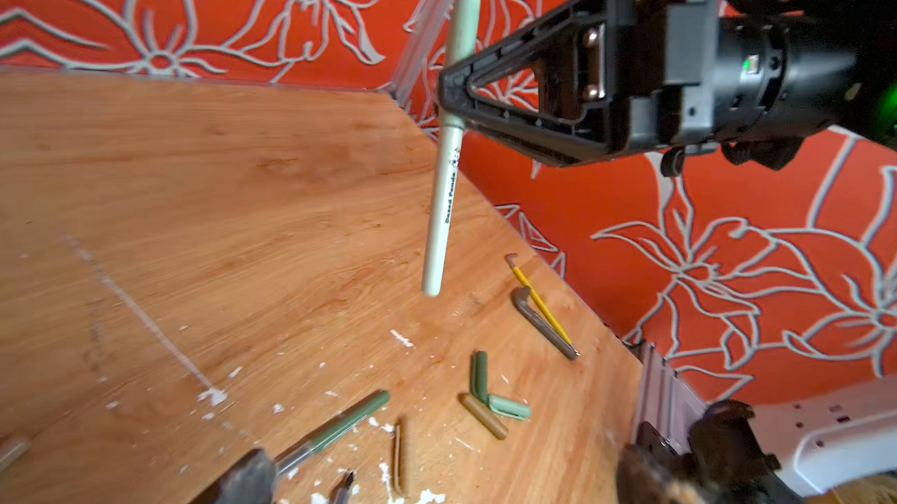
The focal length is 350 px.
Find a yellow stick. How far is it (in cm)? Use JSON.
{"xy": [545, 312], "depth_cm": 54.7}
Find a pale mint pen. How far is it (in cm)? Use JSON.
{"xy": [463, 30], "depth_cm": 16.5}
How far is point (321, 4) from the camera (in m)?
0.54
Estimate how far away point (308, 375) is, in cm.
30.5
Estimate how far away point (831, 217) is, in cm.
49.9
